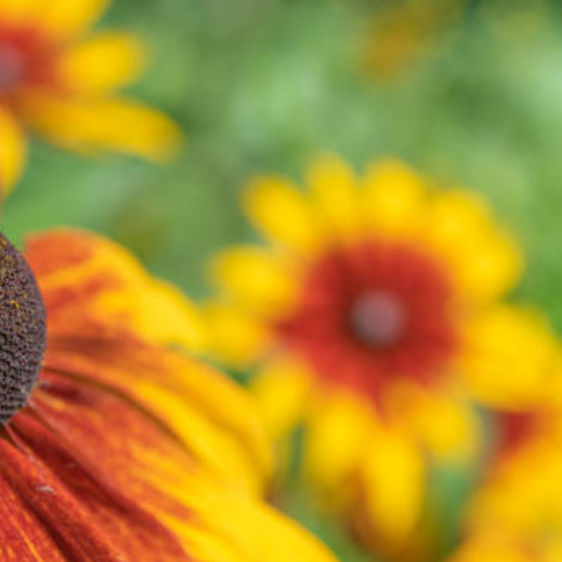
Please estimate how far the blurred red flower center at (372, 317) lies from the orange flower in background at (376, 331). I need it in inches. 0.1 in
Can you estimate how wide the orange flower in background at (376, 331) actually is in inches? 2.6 in
The blurred red flower center at (372, 317) — how wide is it in reality in inches? 1.2 in
Tell me how far into the scene the orange flower in background at (376, 331) sits, measured from the camera. I need it in inches. 10.6 in
